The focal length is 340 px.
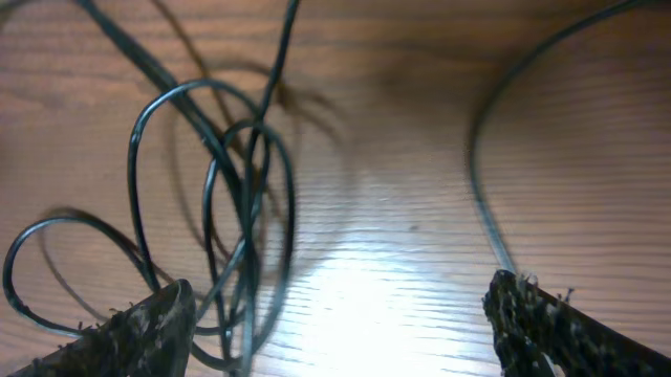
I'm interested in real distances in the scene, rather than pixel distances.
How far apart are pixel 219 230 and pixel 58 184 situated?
0.130 metres

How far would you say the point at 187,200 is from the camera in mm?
215

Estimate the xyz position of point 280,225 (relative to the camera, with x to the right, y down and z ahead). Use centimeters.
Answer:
(-3.0, 2.3, 20.1)

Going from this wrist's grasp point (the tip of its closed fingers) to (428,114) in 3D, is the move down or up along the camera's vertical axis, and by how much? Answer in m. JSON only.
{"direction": "up", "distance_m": 0.072}

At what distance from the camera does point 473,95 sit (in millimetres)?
170

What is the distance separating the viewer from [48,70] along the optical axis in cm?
23.1

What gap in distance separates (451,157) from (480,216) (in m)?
0.034

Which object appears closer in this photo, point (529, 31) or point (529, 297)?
point (529, 297)

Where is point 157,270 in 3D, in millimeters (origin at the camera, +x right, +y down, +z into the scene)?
(-116, 56, 225)

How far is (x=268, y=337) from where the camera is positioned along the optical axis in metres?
0.210

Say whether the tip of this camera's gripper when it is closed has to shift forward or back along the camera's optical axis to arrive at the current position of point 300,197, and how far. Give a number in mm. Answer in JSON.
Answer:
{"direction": "forward", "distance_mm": 102}

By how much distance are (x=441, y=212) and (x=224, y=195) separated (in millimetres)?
127

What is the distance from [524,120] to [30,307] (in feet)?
1.173

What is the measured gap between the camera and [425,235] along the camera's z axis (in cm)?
18.2

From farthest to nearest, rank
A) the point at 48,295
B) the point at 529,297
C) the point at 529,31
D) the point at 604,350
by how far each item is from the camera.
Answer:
the point at 48,295
the point at 529,31
the point at 529,297
the point at 604,350

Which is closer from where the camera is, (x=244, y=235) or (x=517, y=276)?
(x=517, y=276)

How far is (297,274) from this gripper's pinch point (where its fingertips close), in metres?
0.110

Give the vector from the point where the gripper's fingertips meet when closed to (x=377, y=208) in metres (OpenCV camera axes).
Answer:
(0.025, -0.023, 0.092)

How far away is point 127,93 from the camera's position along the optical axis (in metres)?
0.218

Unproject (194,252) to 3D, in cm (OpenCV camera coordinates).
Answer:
(-8.8, 4.2, 21.7)

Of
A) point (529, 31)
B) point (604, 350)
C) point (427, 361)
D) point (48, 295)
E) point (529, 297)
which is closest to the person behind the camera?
point (604, 350)

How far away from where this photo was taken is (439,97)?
0.173m

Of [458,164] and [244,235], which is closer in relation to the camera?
[458,164]

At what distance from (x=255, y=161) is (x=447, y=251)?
0.390 feet

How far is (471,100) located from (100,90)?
0.230m

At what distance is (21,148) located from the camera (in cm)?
24.3

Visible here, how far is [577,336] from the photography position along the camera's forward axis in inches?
2.45
